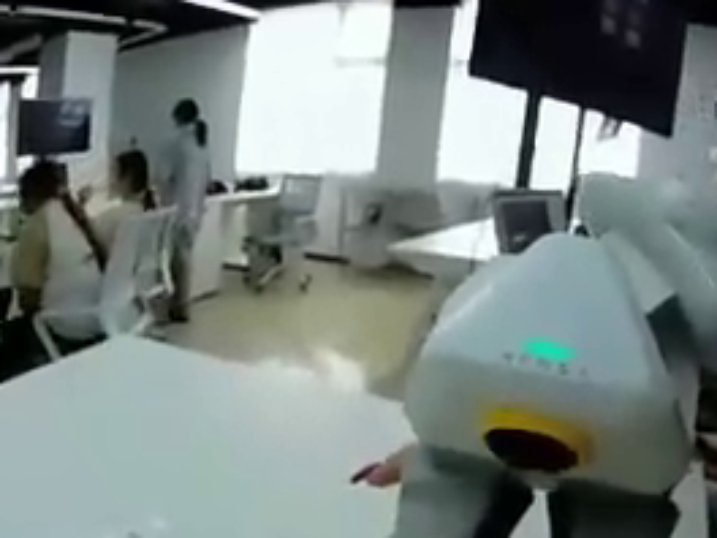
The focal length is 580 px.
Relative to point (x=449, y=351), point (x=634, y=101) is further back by eight hundred fifty-one millimetres.
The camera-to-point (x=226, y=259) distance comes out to four thousand nine hundred fifty millimetres.
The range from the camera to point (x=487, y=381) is one hundred nineteen millimetres.
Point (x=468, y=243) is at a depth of two thousand six hundred twenty-one millimetres.
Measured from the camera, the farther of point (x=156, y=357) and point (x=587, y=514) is point (x=156, y=357).
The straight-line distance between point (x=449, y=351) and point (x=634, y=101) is one thousand forty-one millimetres.
